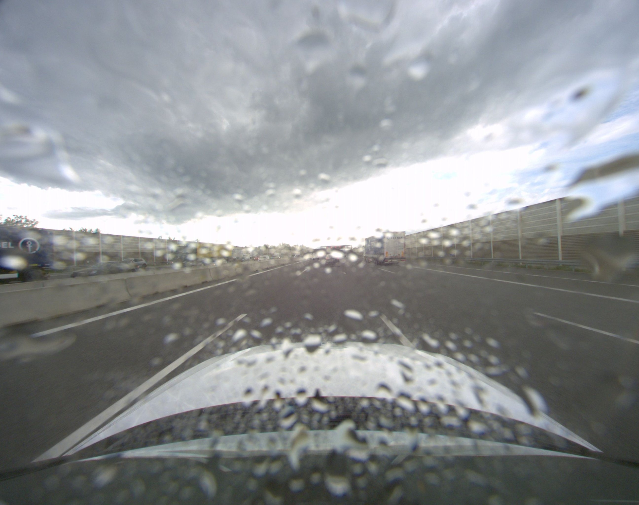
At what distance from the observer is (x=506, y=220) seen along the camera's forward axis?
25596 millimetres

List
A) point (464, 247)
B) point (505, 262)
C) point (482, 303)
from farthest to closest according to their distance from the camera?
point (464, 247) → point (505, 262) → point (482, 303)

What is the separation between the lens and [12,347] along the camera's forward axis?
14.0 feet

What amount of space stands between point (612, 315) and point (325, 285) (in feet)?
29.0

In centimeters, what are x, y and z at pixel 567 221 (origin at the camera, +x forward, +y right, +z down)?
(1904, 1940, -232)

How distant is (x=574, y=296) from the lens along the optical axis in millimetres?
7630

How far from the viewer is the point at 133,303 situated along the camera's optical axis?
7.82m

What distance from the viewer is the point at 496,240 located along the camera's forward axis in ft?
88.4

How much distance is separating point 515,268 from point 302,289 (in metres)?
18.7

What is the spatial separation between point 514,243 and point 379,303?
24864 mm

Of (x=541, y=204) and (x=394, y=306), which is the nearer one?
(x=394, y=306)

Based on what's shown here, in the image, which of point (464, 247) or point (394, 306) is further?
point (464, 247)

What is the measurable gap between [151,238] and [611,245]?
66298 mm

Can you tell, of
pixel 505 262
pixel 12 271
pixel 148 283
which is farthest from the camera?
pixel 505 262

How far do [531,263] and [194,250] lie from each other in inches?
1678

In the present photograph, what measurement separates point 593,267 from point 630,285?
10.5 meters

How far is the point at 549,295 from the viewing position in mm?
7916

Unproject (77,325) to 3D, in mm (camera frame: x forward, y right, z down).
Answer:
(5418, -5581, 1670)

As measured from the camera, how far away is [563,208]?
63.3 ft

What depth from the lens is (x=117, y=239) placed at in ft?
141

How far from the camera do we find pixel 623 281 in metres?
10.8

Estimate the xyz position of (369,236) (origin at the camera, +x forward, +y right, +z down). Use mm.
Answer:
(37149, 7128, -2217)

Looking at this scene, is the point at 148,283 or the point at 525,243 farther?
the point at 525,243
